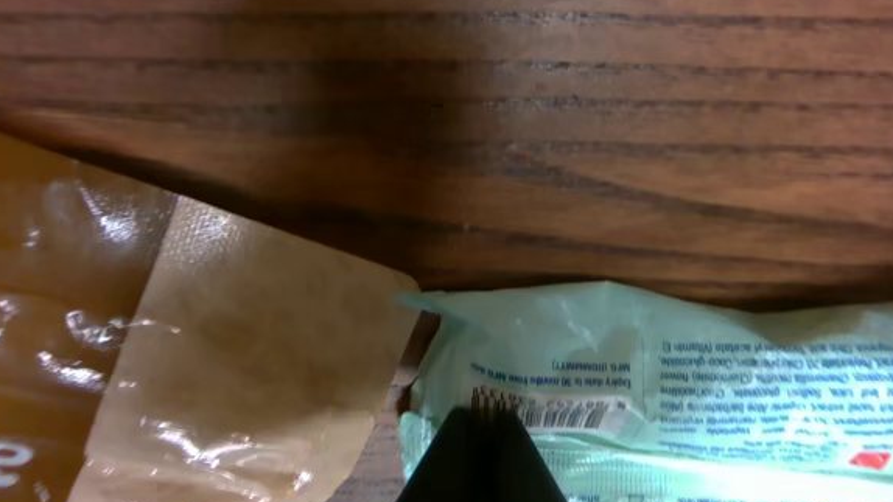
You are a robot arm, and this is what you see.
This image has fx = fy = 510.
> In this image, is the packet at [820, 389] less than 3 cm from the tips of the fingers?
no
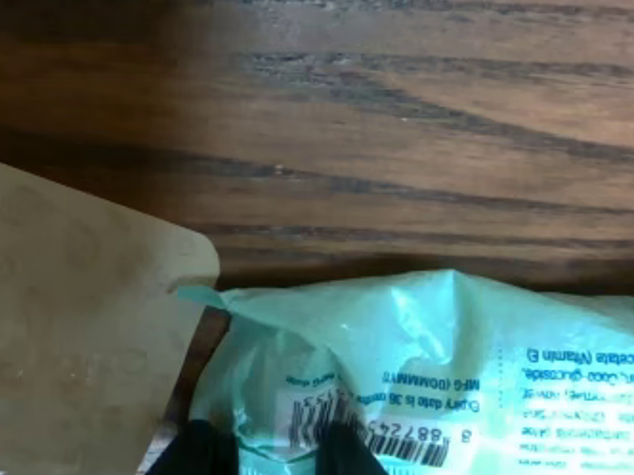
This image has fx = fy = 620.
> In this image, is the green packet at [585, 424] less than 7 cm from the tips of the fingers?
yes
